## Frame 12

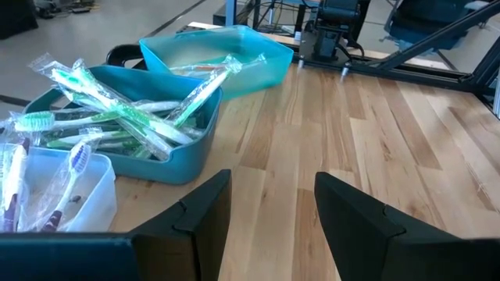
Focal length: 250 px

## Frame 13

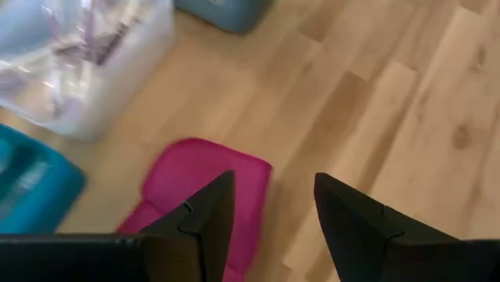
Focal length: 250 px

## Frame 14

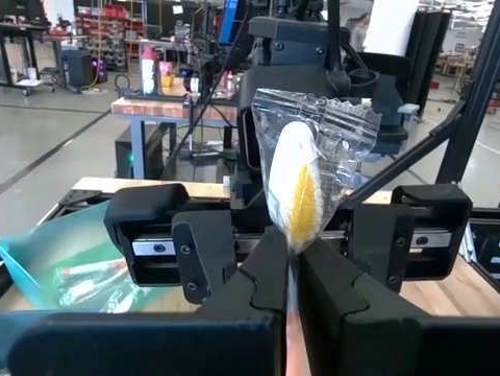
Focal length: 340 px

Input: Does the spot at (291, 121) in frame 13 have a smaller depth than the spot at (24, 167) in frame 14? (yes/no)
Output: Yes
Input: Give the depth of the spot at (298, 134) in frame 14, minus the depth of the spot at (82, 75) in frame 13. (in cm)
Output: -14.1 cm
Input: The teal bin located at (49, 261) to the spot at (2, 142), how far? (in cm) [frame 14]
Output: 362.4 cm
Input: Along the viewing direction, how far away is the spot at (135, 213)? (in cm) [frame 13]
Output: 23.2 cm
